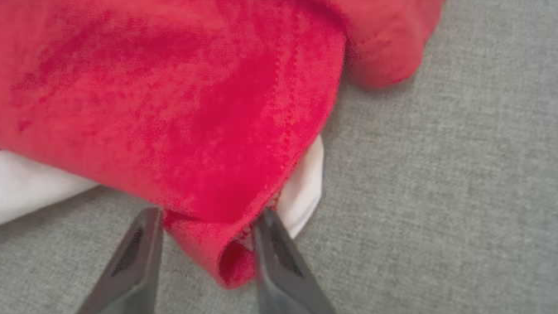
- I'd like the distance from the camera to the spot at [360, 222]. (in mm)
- Roughly 109 millimetres.
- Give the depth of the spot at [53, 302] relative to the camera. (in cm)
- Roughly 10.2 centimetres.
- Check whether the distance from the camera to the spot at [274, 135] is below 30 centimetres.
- Yes.
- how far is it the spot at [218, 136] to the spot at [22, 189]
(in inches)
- Roughly 2.5 inches.
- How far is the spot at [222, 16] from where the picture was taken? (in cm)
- Roughly 11.6 centimetres.
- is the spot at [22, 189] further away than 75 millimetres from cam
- Yes.
